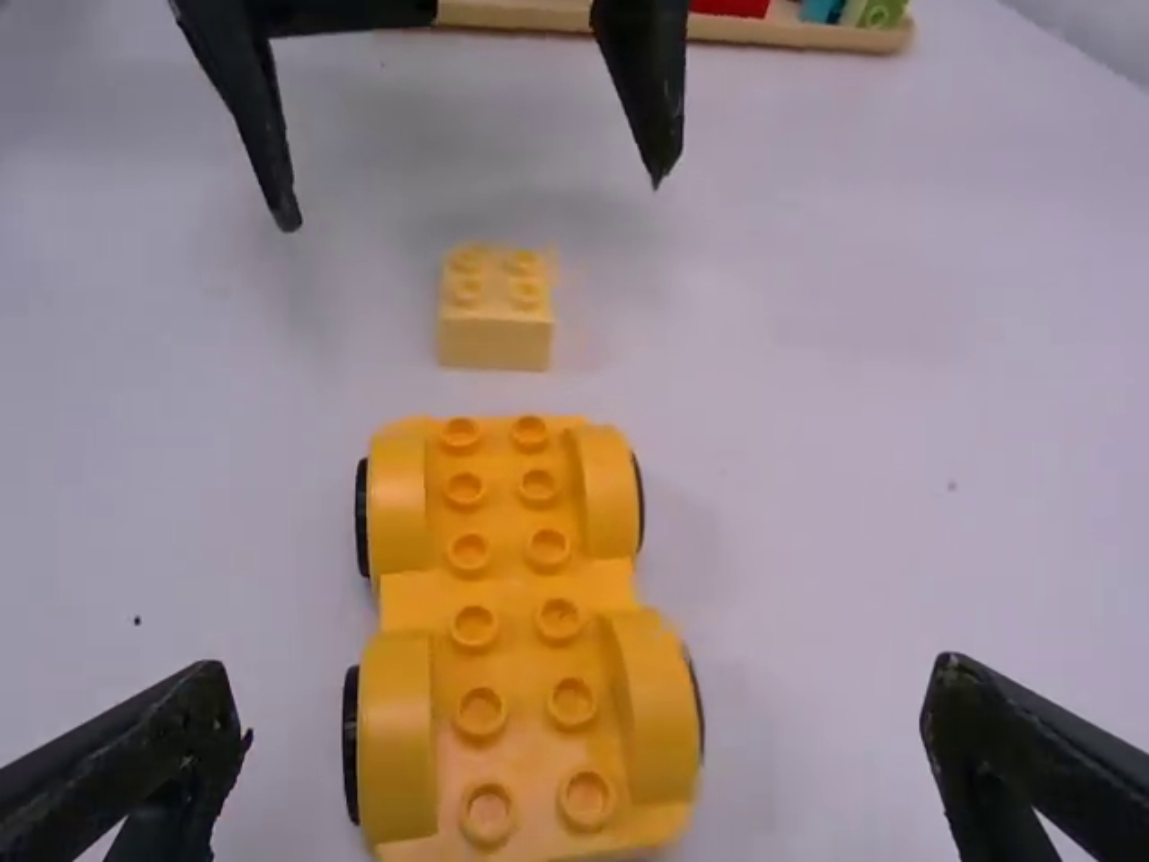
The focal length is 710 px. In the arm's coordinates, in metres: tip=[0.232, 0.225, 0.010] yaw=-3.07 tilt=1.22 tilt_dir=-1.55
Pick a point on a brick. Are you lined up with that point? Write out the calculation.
Brick: at (496, 307)
Where the gripper would land if lowered vertically: (559, 773)
Error right in the image ≈ -0.020 m
Error up in the image ≈ 0.126 m
Image right, in the arm's axes = (cos(yaw), sin(yaw)) = (cos(-3.07), sin(-3.07)) = (-0.997, -0.072)
Image up, in the arm's axes = (-sin(yaw), cos(yaw)) = (0.072, -0.997)
Move = error right · image right + error up · image up = -0.020 · (-0.997, -0.072) + 0.126 · (0.072, -0.997) = (0.029, -0.124) m
Goal = tip + move = (0.232, 0.225) + (0.029, -0.124) = (0.261, 0.101) m
Distance to move = √(0.029² + (-0.124)²) = 0.127 m
Lined up (within 0.02 m)? 0.127 ≥ 0.02, so no
